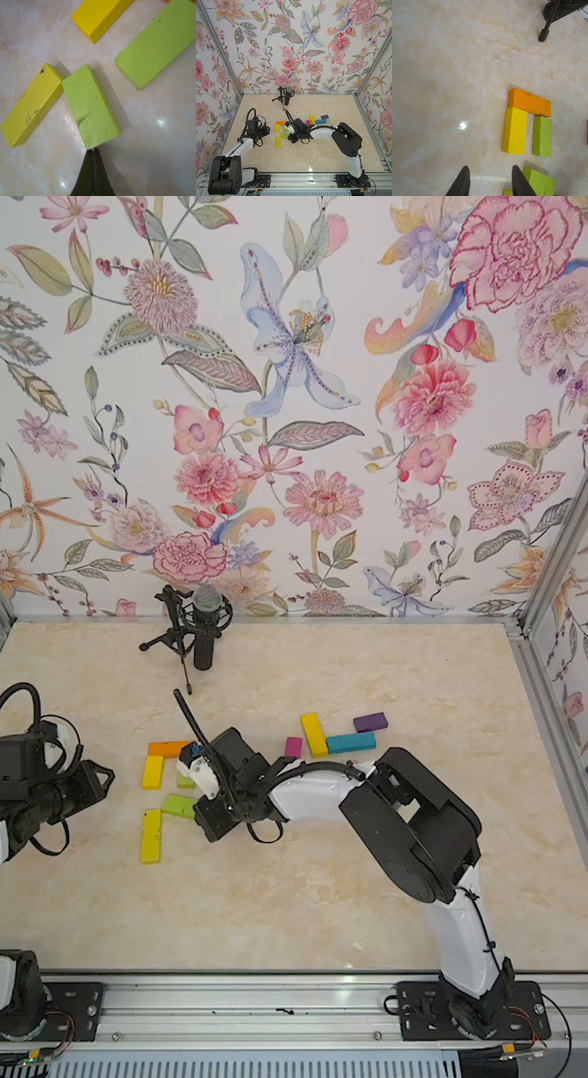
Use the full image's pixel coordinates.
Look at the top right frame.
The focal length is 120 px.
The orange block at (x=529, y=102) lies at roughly 19.1 centimeters from the camera.
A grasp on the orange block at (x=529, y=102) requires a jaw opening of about 3.1 centimeters.
